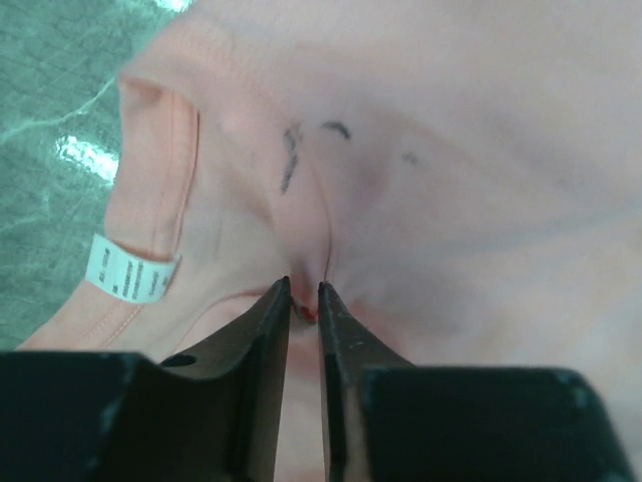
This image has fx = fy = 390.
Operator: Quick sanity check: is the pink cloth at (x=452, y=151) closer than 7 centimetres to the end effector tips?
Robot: no
